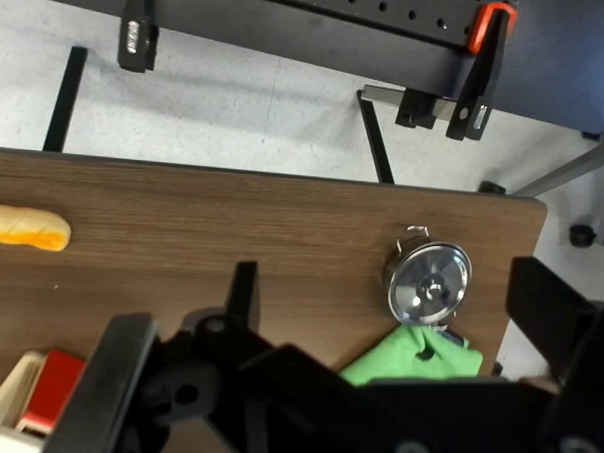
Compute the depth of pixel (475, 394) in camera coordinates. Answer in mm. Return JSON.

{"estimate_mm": 91}

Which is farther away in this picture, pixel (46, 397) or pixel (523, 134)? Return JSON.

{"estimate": "pixel (523, 134)"}

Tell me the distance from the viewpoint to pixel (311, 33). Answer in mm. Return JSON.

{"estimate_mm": 416}

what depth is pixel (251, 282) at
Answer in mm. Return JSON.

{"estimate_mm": 138}

